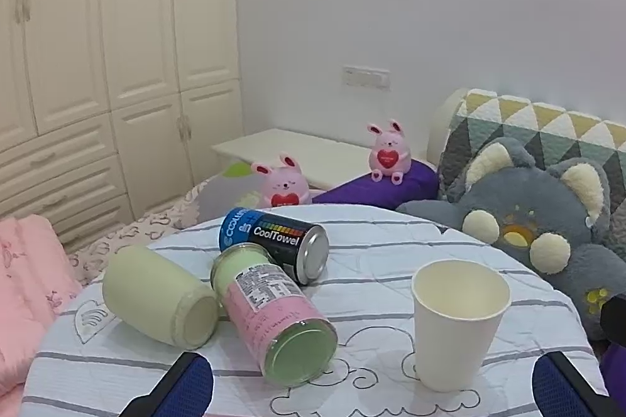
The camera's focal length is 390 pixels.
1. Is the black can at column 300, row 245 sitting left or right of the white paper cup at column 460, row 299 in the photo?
left
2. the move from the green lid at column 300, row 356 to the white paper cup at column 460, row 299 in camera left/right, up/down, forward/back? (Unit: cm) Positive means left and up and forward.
[-12.5, +4.1, +1.9]
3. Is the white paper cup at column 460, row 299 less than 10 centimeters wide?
Yep
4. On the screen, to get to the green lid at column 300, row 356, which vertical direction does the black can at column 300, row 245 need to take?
down
